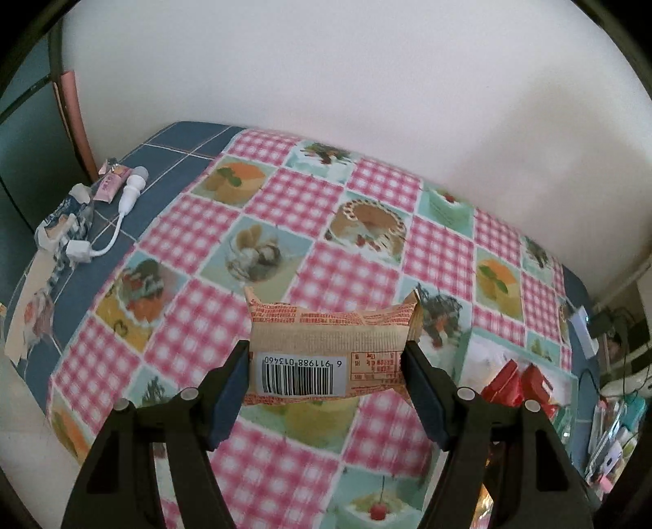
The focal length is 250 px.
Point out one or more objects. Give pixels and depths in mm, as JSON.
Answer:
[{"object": "plug", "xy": [122, 208], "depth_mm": 308}]

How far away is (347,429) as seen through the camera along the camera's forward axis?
0.221m

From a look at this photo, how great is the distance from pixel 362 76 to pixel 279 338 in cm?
46.4

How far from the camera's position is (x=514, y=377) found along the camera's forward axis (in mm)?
129

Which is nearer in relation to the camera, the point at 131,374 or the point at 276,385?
the point at 276,385

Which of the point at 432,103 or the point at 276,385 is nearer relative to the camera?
the point at 276,385

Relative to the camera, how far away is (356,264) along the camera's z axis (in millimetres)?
327

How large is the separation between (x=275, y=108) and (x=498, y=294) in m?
0.562

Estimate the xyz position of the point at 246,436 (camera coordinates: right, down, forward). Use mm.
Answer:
(-77, 155, 204)

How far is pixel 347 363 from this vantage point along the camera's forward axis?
0.099 m

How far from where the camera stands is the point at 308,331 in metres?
0.104

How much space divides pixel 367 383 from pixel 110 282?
0.363m

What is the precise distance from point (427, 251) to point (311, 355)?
31.2 centimetres

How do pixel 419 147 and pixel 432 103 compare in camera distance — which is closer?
pixel 432 103

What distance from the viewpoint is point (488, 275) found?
35.3 centimetres

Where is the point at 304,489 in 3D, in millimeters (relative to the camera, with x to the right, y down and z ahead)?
(-20, 206, 181)

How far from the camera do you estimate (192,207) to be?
345mm

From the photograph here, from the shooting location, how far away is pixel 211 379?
0.078 metres
